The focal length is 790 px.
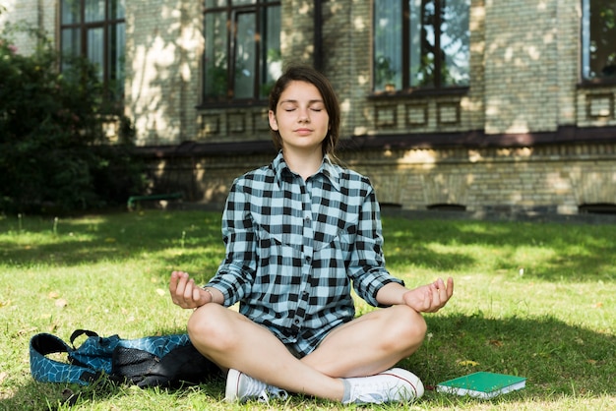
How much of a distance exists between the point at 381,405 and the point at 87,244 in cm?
669

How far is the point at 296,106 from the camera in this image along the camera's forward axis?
3564 millimetres

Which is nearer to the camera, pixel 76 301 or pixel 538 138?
pixel 76 301

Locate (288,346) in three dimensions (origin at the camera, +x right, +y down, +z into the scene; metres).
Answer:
(-0.08, 0.62, 3.47)

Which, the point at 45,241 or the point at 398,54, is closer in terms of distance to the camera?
the point at 45,241

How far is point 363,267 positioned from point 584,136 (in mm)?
10036

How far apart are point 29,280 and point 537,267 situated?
14.9 feet

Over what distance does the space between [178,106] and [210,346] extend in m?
13.8

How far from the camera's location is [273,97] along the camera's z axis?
372 centimetres

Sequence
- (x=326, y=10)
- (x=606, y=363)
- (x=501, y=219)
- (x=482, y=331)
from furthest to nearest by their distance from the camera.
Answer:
(x=326, y=10) → (x=501, y=219) → (x=482, y=331) → (x=606, y=363)

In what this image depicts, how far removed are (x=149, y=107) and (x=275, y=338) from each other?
14.2m

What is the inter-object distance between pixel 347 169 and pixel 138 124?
1380 cm

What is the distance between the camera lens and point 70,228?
11.2m

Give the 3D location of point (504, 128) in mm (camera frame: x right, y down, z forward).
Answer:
(3326, -1309, 13320)

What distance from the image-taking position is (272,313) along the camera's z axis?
3447 mm

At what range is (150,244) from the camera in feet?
30.3

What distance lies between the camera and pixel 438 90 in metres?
14.1

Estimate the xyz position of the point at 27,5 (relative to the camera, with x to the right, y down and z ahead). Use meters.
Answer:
(-6.57, -4.68, 18.39)

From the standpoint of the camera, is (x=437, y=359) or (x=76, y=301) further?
(x=76, y=301)

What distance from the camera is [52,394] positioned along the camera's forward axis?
3.26 meters

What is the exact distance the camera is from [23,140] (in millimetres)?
13664

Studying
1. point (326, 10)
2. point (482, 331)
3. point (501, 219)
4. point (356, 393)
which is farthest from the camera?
point (326, 10)

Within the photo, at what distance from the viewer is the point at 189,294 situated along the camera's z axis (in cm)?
305
